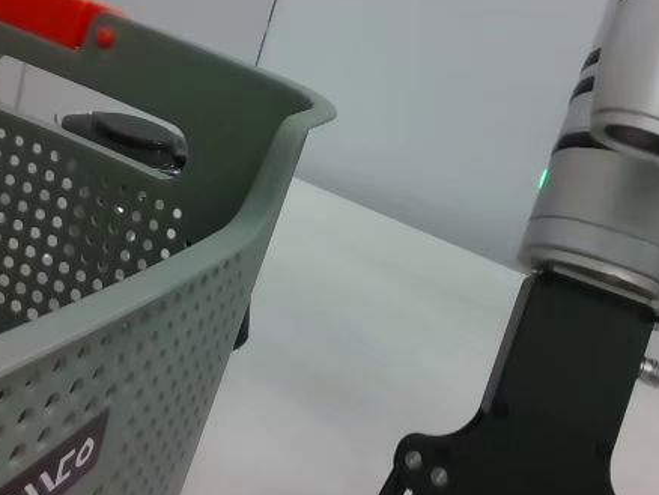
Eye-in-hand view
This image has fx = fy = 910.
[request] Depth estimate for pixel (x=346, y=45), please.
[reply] 94.6 centimeters, roughly.
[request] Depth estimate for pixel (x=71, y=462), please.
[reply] 25.2 centimeters, roughly.
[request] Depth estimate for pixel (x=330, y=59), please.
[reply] 95.5 centimeters, roughly.
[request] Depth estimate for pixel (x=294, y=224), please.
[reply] 81.6 centimeters, roughly.
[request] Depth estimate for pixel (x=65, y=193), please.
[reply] 43.1 centimeters, roughly.
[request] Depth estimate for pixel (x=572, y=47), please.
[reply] 88.1 centimeters, roughly.
